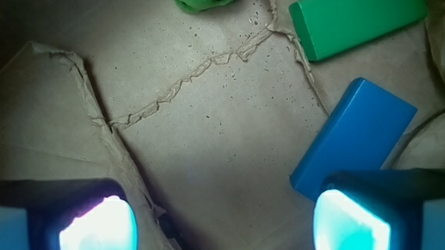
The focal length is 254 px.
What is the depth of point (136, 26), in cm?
15.4
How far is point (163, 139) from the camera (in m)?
0.148
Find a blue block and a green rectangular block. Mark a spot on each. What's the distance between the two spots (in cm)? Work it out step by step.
Blue block: pixel (356, 135), depth ≈ 13.0 cm
Green rectangular block: pixel (360, 10), depth ≈ 12.8 cm
Offset in the image plane ≈ 6.6 cm
Depth offset = 13.0 - 12.8 = 0.2 cm
Straight-line distance = sqrt(offset in the image plane^2 + depth offset^2) = sqrt(6.6^2 + 0.2^2) = 6.6 cm
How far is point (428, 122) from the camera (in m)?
0.140
